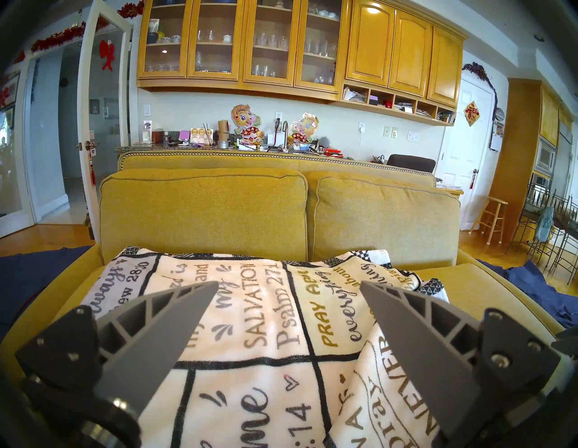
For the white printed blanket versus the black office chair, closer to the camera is the white printed blanket.
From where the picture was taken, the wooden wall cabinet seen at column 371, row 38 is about 65.2in away.
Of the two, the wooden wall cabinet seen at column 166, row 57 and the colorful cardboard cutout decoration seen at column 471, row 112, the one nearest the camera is the wooden wall cabinet.
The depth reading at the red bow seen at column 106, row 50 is 50.7in.
